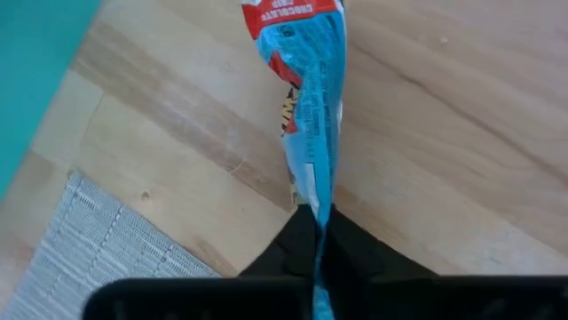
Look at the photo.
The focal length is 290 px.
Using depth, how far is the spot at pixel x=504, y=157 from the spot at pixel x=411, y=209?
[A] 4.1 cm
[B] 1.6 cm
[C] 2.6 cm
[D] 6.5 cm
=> A
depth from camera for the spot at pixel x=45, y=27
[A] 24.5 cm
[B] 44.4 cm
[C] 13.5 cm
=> C
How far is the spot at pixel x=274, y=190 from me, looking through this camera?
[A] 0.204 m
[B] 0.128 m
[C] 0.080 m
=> B
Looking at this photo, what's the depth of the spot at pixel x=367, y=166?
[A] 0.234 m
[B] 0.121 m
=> B
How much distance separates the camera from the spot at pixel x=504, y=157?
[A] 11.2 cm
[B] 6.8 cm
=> A
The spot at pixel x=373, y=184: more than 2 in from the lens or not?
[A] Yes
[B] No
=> A
